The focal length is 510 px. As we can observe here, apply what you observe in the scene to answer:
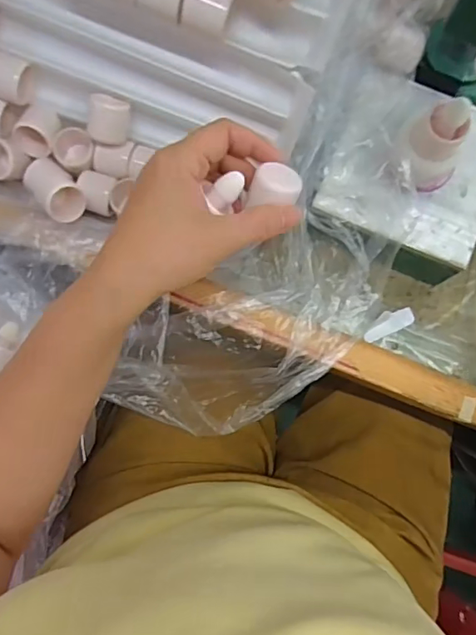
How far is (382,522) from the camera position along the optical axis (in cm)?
44.8

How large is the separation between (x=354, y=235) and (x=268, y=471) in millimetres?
277

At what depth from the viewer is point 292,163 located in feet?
1.26

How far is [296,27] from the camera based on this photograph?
33.2 cm

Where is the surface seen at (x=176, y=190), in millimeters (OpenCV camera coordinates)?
(-35, -70, 288)

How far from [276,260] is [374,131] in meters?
0.12

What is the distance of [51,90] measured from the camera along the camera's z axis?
392mm

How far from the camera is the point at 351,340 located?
1.273ft

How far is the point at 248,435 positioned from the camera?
0.51 meters

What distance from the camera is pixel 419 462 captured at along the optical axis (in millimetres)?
483

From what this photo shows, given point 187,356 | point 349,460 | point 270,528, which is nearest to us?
point 270,528

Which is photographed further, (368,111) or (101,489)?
(101,489)

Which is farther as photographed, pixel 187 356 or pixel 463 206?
pixel 187 356

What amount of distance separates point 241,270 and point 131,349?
0.11 meters

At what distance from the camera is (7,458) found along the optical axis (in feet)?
0.95

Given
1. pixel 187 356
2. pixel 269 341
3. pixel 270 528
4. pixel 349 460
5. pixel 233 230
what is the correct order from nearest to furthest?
pixel 233 230, pixel 270 528, pixel 269 341, pixel 187 356, pixel 349 460

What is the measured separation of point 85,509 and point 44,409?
184 mm

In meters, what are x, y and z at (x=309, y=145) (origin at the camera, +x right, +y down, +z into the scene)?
(0.052, -0.125, 0.380)

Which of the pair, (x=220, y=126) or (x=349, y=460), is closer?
(x=220, y=126)

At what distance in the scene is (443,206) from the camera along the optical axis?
383mm

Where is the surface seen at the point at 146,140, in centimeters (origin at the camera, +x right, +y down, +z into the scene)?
(-7.2, -13.8, 40.5)

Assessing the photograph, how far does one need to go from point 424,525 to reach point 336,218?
0.994 feet

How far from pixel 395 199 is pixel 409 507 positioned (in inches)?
11.39
